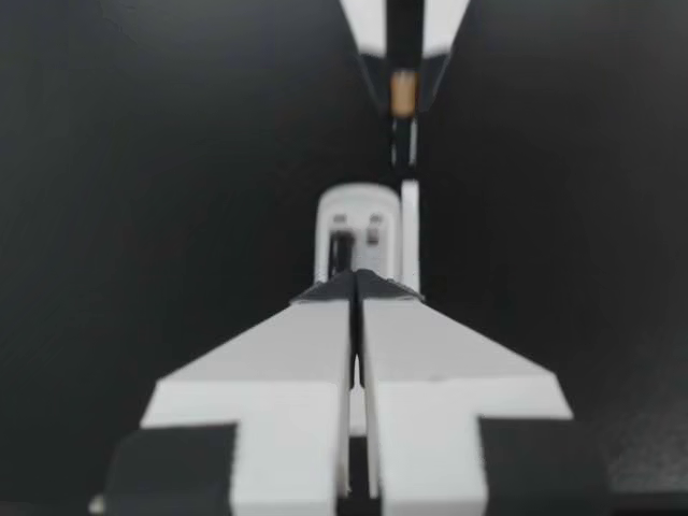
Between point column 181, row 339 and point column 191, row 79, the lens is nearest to point column 181, row 339.
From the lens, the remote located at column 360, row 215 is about 0.38 m away.
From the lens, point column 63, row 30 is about 0.47 m away.
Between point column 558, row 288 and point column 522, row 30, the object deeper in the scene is point column 522, row 30.
